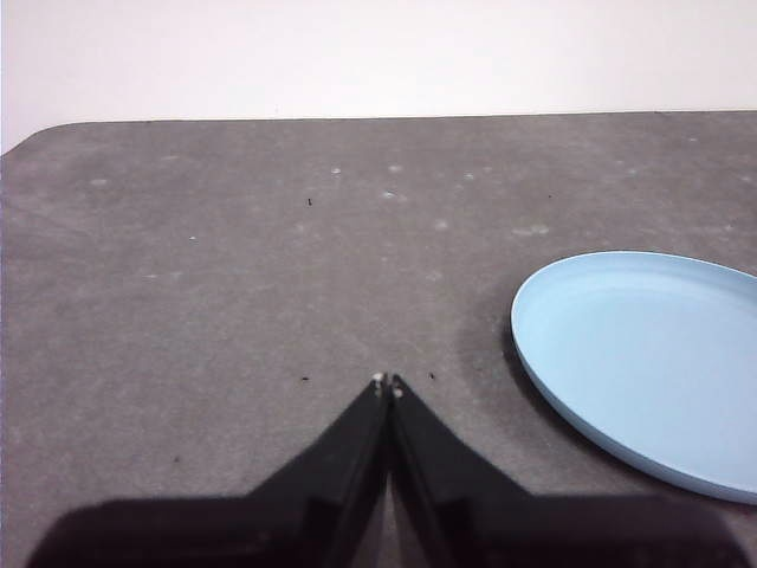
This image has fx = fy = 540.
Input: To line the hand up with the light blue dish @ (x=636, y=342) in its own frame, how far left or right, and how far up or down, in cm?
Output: right: 15.4 centimetres / down: 7.8 centimetres
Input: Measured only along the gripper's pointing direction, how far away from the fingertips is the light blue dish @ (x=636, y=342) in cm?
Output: 18.4 centimetres
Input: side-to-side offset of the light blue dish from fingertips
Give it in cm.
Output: right: 15.4 centimetres
